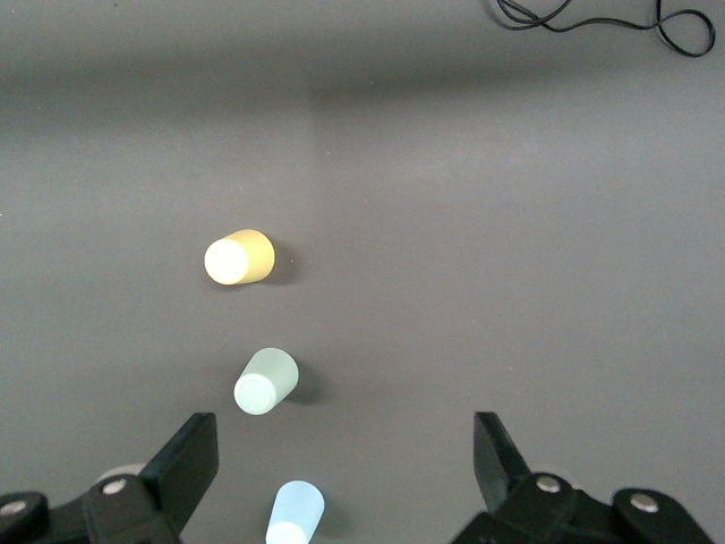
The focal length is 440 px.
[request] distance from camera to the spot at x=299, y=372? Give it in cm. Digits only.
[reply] 64.7
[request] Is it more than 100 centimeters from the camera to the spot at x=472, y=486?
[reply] nope
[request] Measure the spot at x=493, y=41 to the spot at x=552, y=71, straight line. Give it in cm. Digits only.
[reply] 8.6
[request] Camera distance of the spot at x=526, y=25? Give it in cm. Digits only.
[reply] 56.1
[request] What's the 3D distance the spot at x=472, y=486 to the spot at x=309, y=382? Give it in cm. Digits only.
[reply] 28.9
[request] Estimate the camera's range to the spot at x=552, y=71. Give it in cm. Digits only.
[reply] 56.6
